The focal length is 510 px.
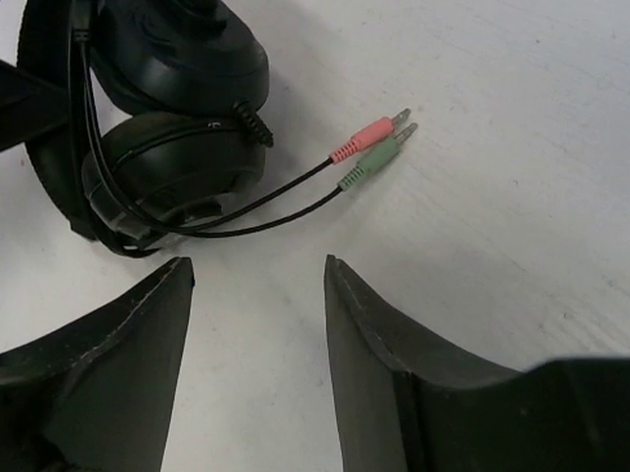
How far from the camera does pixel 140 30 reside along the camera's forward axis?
0.193 metres

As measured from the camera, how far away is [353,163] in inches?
9.70

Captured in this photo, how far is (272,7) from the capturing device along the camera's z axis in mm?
308

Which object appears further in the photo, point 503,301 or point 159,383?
point 503,301

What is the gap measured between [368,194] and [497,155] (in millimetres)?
58

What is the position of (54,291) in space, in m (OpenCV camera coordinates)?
(-0.170, 0.037, 0.320)

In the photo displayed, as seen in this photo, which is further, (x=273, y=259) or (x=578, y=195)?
(x=273, y=259)

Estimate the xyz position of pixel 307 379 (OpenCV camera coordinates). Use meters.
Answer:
(-0.004, 0.062, 0.224)

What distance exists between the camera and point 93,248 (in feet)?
1.034

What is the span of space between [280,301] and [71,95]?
131 millimetres

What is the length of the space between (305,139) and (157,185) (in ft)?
0.305

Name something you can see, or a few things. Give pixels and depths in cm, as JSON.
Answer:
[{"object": "green plug", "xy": [371, 159], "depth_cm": 23.3}]

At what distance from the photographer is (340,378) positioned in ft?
0.399

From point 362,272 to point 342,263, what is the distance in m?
0.082

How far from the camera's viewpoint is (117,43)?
0.194m

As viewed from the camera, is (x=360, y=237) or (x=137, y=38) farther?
(x=360, y=237)

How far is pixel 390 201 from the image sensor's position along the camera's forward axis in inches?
9.12

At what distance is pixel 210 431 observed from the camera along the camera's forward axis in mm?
237
